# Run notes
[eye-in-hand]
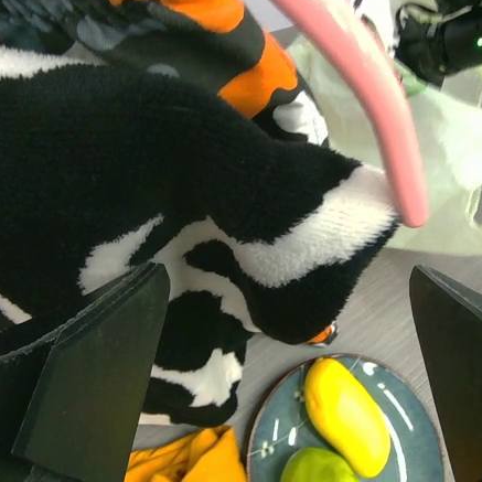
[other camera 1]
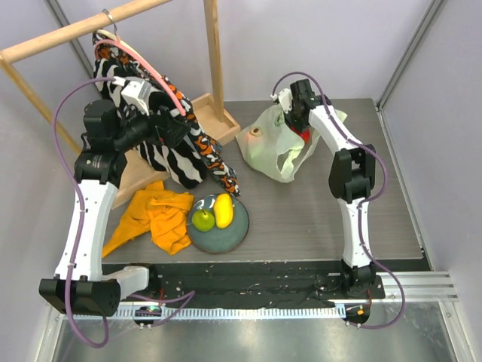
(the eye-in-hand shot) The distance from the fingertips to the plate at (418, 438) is 41.2 centimeters.
